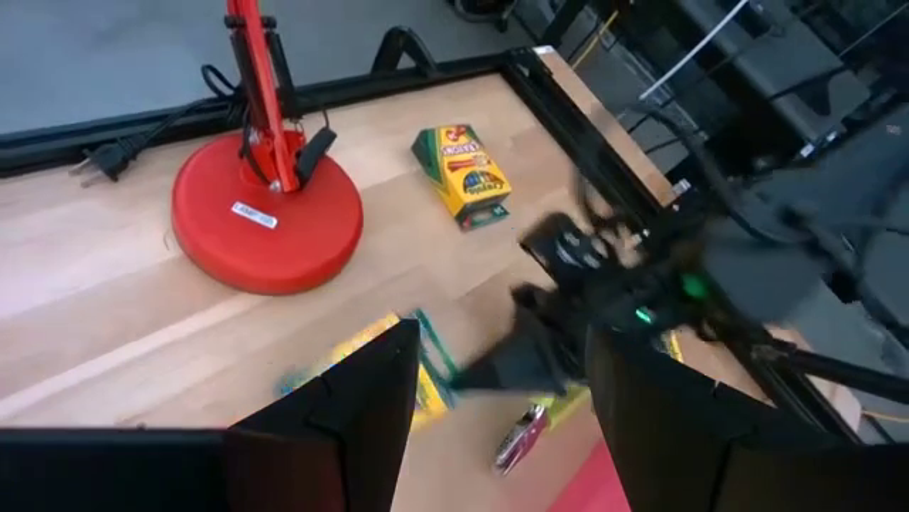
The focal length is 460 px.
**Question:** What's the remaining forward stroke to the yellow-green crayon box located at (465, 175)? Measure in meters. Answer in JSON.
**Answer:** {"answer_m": 0.393}

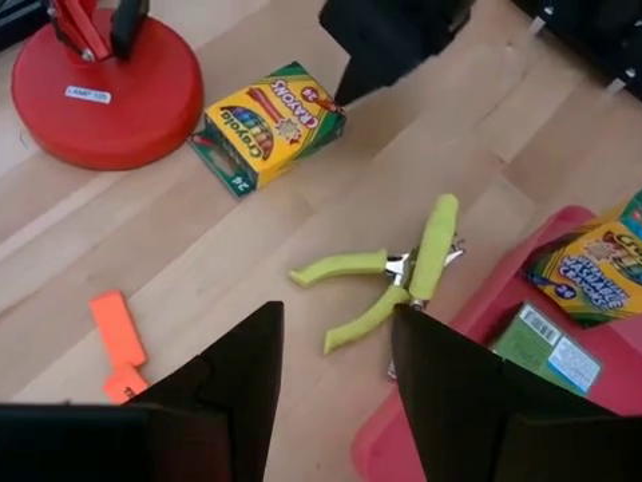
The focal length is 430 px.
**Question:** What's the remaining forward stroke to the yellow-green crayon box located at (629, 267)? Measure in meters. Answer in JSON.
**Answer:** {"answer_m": 0.178}

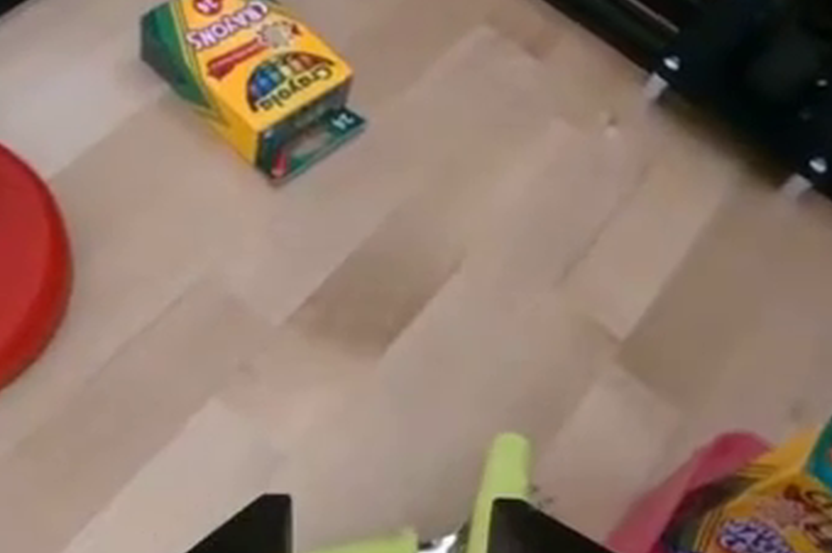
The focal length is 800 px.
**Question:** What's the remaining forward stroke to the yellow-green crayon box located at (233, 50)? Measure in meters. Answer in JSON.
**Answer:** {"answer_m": 0.364}

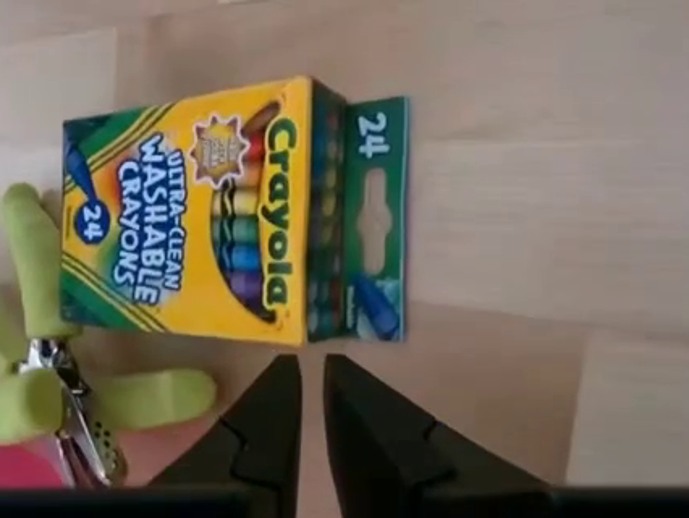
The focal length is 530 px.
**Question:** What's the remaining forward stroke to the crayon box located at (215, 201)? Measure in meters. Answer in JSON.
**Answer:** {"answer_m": 0.059}

